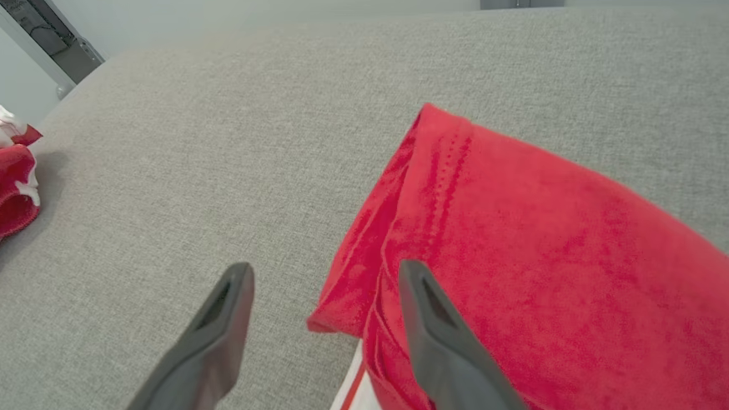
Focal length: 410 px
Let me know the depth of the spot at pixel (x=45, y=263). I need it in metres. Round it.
0.29 metres.
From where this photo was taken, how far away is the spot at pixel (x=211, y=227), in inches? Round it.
10 inches.
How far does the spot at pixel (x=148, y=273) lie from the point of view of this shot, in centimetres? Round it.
25 centimetres.
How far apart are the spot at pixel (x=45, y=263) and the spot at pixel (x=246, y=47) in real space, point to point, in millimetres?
263 millimetres.
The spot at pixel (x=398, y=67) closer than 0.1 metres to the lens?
No.
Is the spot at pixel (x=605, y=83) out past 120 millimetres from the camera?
Yes.
